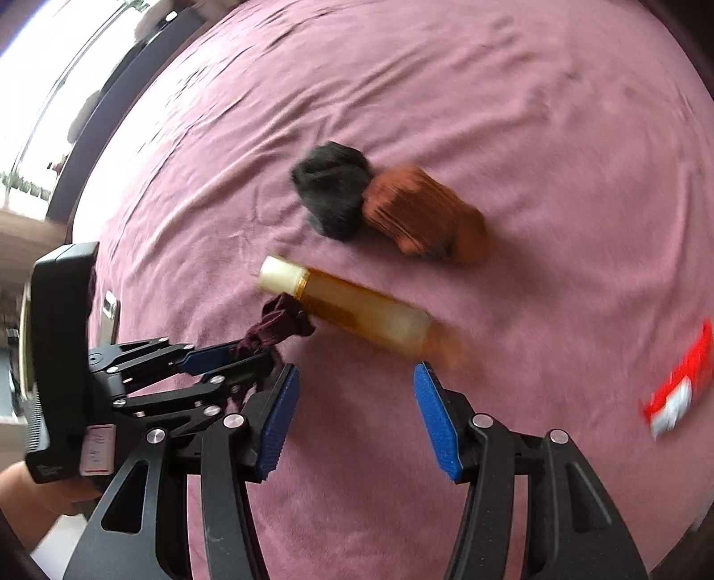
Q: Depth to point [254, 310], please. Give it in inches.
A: It's roughly 8.5in from the lens.
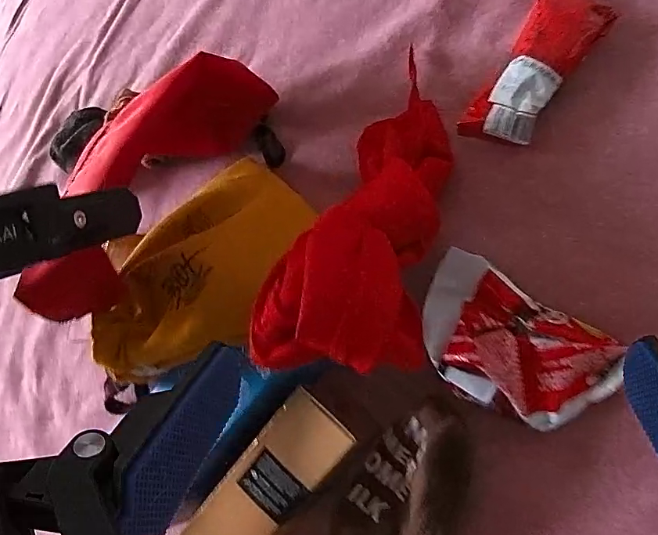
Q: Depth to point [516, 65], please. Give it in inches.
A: It's roughly 7.9in from the lens.
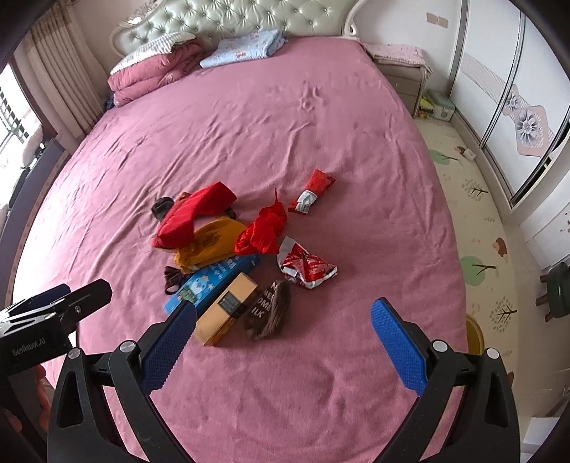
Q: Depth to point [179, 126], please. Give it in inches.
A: It's roughly 24.8in from the lens.
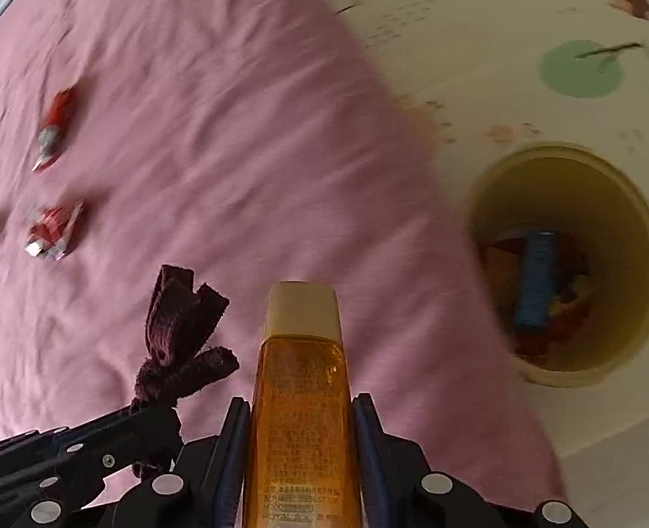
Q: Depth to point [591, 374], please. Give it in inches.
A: It's roughly 14.9in from the lens.
